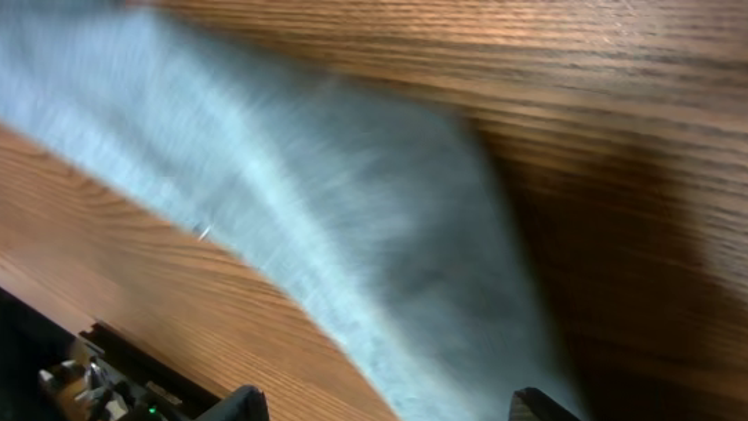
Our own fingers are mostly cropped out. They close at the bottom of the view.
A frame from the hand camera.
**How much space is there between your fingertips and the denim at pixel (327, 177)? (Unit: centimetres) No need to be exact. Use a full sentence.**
The denim at pixel (327, 177) is located 12 cm from the end effector's fingertips.

